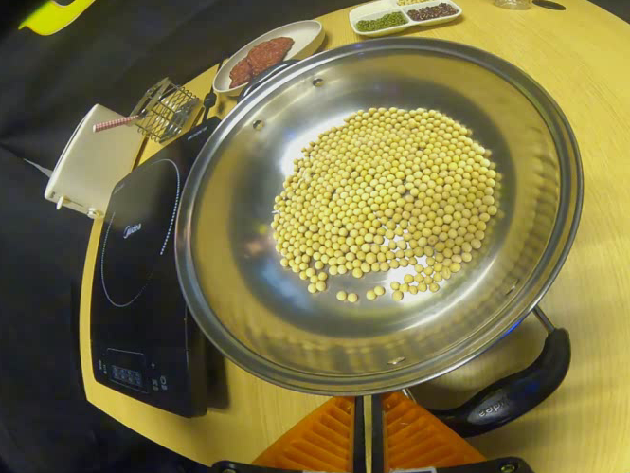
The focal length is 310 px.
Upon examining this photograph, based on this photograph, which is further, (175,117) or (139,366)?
(175,117)

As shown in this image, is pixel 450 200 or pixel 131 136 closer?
pixel 450 200

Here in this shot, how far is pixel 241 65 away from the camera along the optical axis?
1.418 feet

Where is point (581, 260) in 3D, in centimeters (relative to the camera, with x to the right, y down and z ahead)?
(17.2, 1.3, 14.2)

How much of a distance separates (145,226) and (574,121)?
448mm

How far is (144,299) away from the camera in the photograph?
0.28 m

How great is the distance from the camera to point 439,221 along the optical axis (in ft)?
0.56

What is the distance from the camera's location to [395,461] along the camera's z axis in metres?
0.07

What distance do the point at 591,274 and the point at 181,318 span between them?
31.8 centimetres

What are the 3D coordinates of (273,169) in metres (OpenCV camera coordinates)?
(-0.036, -0.064, 0.250)

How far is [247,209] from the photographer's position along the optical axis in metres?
0.24

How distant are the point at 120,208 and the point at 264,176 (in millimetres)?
274

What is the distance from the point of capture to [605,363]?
0.347ft

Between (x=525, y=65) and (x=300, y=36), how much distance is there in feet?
1.23

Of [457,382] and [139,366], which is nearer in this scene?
[457,382]

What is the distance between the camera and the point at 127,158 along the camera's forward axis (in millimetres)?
501

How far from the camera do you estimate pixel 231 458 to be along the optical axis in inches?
8.53
